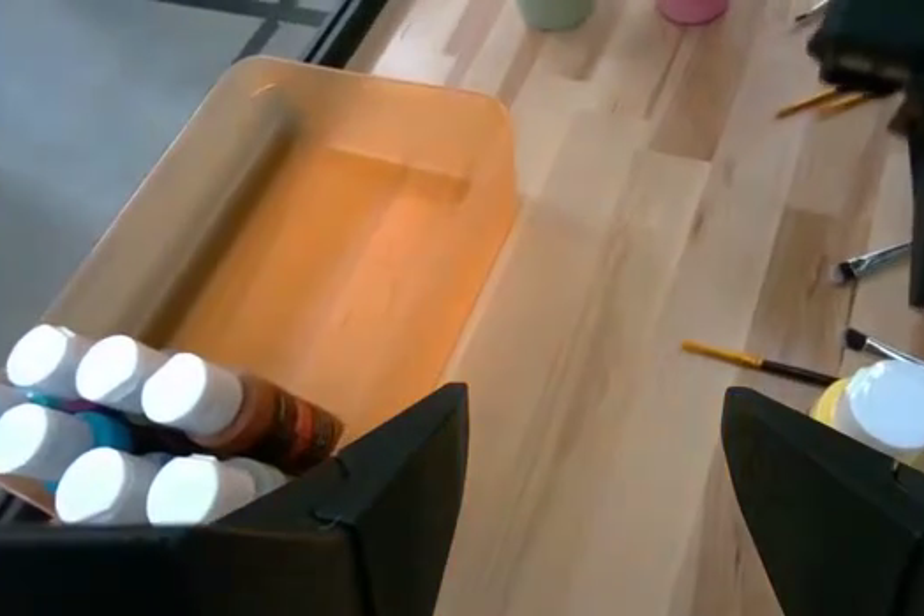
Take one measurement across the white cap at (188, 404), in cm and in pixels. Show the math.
Real size: about 2.5 cm
Opposite edges: (177, 427), (208, 364)
Size in the image = sqrt((208 - 177)^2 + (427 - 364)^2) = 70 px
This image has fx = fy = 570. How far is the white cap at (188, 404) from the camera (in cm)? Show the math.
Distance = focal length * real size / size in the image = 570 * 2.5 / 70 = 20.4 cm
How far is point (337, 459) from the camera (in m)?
0.077
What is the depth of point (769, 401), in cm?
9.7
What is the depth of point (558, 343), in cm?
29.8
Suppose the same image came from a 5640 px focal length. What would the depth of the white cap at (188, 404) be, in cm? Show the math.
Distance = focal length * real size / size in the image = 5640 * 2.5 / 70 = 201.4 cm
